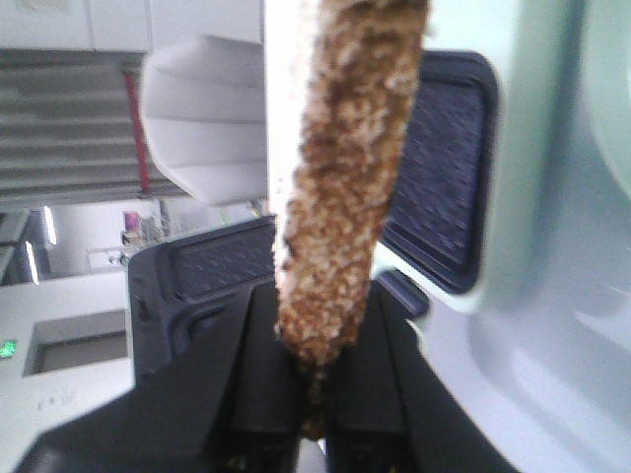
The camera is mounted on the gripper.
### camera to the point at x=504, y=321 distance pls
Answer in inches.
about 13.3 inches

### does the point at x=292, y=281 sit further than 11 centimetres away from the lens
no

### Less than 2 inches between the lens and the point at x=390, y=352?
no

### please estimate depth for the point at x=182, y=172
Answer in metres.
about 1.421 metres

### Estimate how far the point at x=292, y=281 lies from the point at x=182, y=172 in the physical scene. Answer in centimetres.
about 140.1 centimetres

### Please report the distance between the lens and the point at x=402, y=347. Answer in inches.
about 3.6 inches

